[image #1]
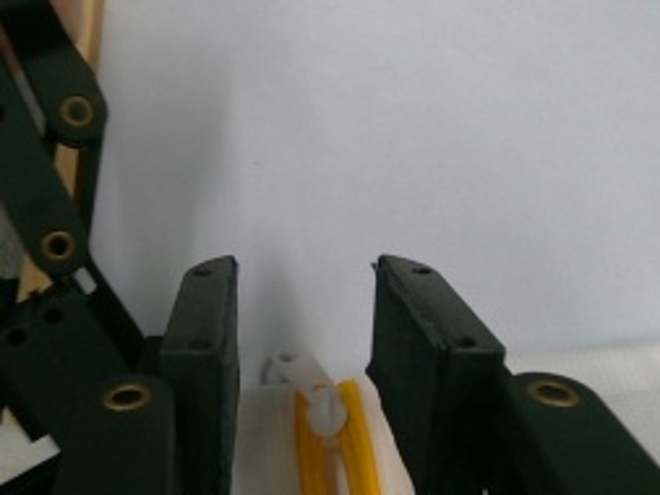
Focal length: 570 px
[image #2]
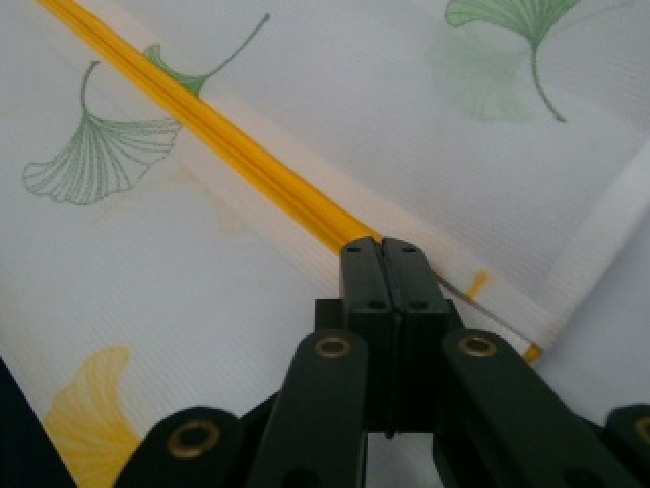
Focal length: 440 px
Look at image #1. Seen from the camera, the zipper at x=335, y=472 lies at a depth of 0.114 metres.
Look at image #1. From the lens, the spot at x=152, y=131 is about 0.156 metres away.
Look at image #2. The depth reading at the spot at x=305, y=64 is 0.151 metres.
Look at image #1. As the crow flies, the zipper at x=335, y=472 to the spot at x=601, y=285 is 0.082 metres.
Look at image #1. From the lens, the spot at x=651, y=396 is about 0.128 metres away.
